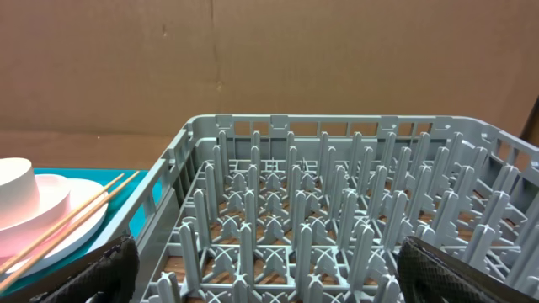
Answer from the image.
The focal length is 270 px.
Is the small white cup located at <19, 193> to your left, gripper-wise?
Yes
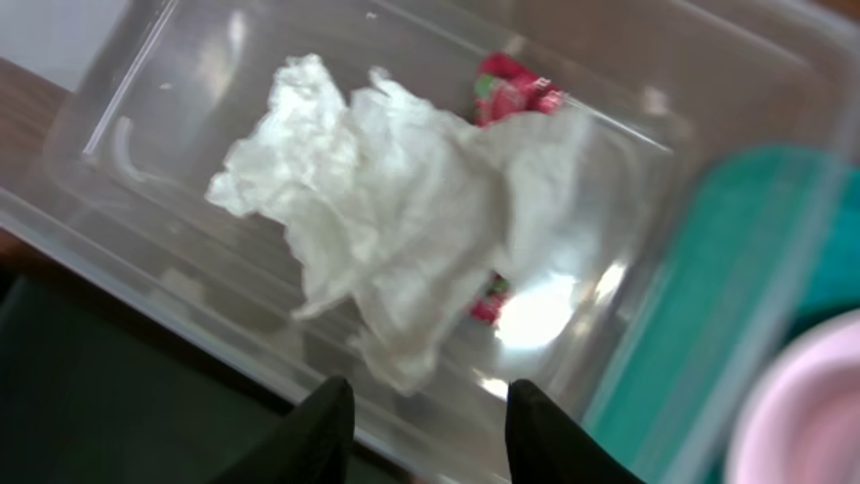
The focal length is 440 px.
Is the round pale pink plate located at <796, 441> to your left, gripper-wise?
No
